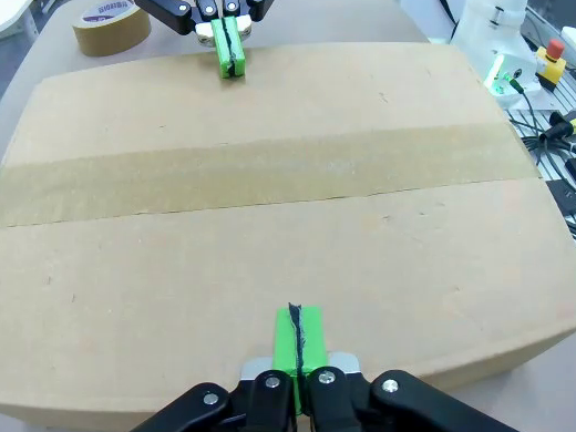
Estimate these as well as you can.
(1) Need the farther of the spot at pixel column 30, row 104 and the spot at pixel column 369, row 337 from the camera.
Solution: The spot at pixel column 30, row 104
(2) For the spot at pixel column 408, row 396 and the spot at pixel column 184, row 351, whose distance to the camera is larger?
Solution: The spot at pixel column 184, row 351
(3) Is the gap between the camera and the spot at pixel column 359, row 145 smaller than 460 mm? (Y/N)
Solution: Y
(4) how far away is the spot at pixel column 14, row 52 from the camera in this shot
Solution: 2228 mm
(5) Next, the distance between the spot at pixel column 184, row 351 and the spot at pixel column 369, row 337.
Solution: 80 mm
(6) What distance separates the spot at pixel column 390, row 225 from the camera?
Solution: 201 mm
